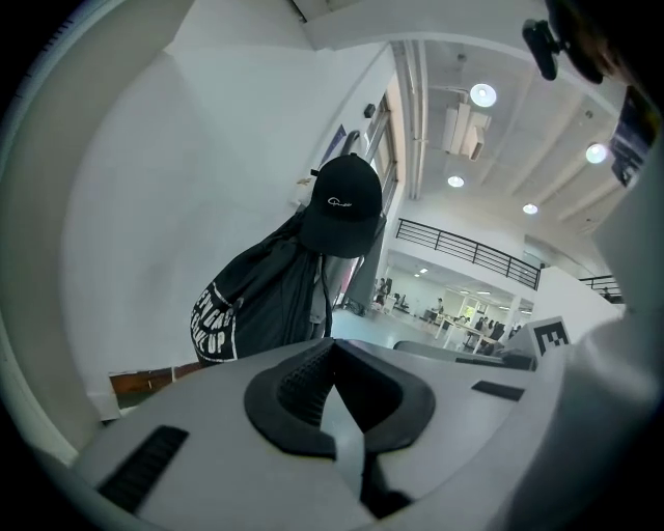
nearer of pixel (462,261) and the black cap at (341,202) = The black cap at (341,202).
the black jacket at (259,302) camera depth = 0.3 meters.
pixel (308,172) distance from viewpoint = 1.0 meters.
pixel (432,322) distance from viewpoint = 6.1 meters.
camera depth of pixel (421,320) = 6.3 meters.
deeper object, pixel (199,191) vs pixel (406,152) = Pixel (406,152).
